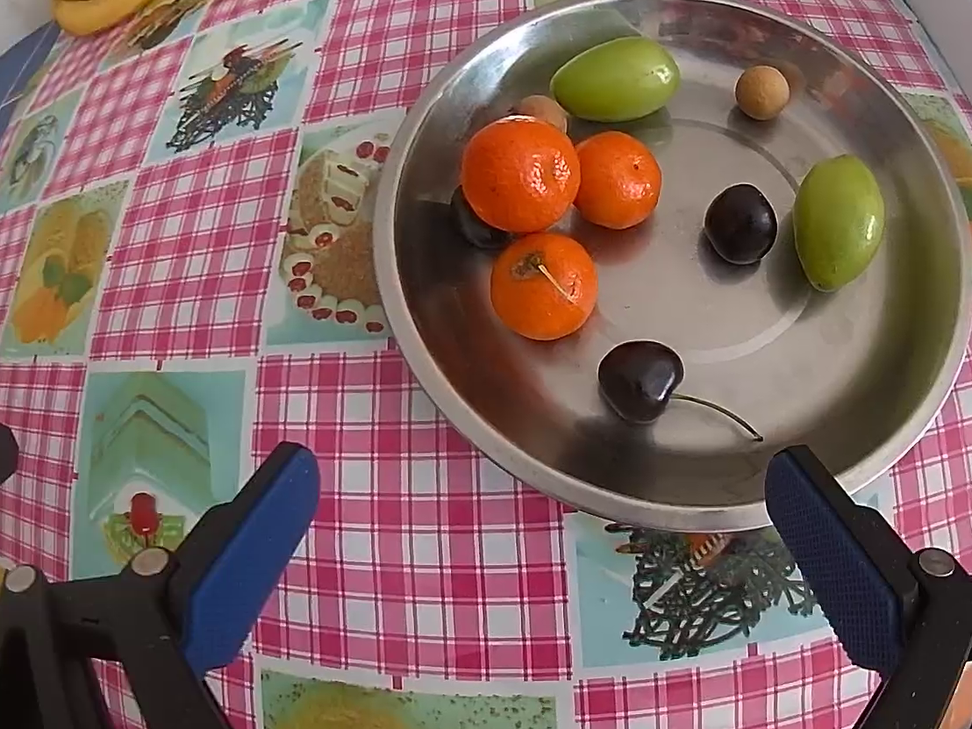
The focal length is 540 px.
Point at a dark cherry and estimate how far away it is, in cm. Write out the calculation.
Pixel: (739, 222)
Opposite edges: (718, 194), (763, 256)
Size in pixels = sqrt((763 - 718)^2 + (256 - 194)^2) = 77 px
Physical size: about 2.9 cm
Distance = focal length * physical size / size in pixels = 540 * 2.9 / 77 = 20.3 cm
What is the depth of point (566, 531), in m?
0.169
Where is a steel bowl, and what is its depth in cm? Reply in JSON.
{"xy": [846, 373], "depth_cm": 17.9}
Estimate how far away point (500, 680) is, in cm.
14.7
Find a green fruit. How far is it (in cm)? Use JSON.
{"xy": [837, 218], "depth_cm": 17.1}
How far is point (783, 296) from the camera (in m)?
0.197
